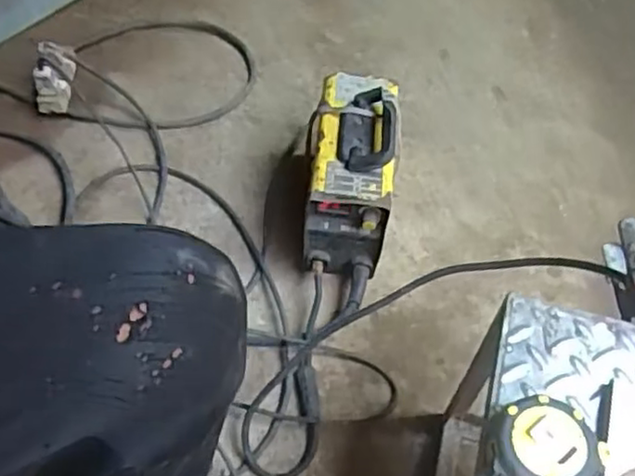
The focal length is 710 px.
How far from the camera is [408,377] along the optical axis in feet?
2.946

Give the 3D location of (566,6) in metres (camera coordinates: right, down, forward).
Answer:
(0.464, -0.428, 1.314)

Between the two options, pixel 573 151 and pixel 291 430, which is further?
pixel 573 151

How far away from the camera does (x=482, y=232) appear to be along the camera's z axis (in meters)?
1.026

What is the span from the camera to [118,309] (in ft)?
1.068

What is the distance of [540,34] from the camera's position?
126.3 cm

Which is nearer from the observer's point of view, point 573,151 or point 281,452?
point 281,452

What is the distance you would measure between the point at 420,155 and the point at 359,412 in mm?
465

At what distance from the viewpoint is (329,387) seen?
886 mm

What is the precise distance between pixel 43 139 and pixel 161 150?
0.579 ft

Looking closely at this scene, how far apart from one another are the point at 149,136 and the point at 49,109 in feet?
0.512

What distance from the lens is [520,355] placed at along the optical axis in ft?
1.949

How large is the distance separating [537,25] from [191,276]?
1.107m

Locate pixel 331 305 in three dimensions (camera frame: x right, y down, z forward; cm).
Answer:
(2.0, 9.5, 97.9)

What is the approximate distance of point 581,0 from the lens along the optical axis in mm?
1309

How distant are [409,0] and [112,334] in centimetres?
114.9

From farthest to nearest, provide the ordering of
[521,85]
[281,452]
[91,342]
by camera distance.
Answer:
[521,85] → [281,452] → [91,342]

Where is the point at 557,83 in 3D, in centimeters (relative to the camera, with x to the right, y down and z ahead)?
(41.5, -26.5, 121.8)

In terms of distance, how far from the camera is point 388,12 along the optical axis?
1.304m

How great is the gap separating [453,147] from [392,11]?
31.1cm

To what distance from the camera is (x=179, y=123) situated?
113.7cm

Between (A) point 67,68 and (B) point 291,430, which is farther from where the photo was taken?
(A) point 67,68

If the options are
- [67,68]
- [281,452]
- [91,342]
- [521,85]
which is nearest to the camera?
[91,342]
